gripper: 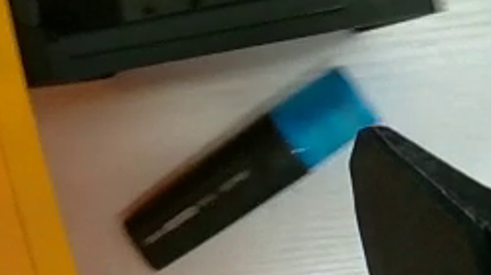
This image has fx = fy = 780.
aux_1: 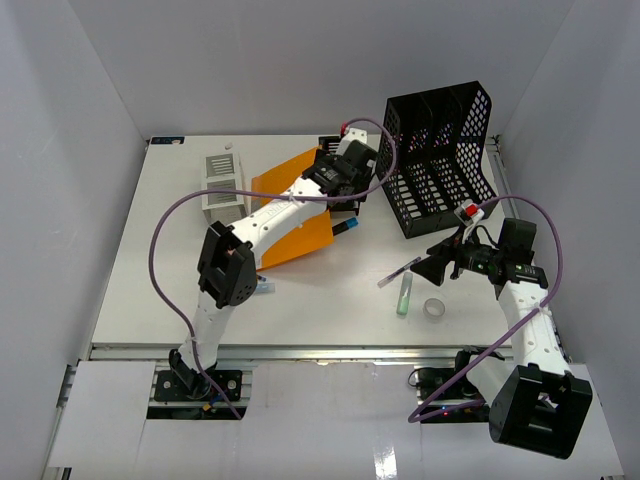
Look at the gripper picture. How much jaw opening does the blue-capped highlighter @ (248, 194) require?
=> 1.0 inches
